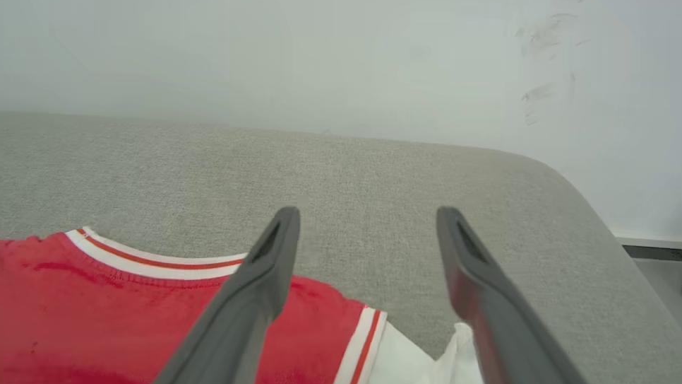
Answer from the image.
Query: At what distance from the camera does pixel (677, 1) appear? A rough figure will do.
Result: 462 mm
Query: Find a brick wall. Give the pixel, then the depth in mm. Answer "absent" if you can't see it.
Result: absent
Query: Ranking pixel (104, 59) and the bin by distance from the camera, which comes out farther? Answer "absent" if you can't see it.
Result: absent
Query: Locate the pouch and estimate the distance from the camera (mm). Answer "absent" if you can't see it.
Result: absent
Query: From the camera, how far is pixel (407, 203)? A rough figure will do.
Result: 332 mm
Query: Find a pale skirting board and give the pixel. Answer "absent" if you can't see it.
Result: (659, 240)
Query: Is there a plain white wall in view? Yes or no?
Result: yes
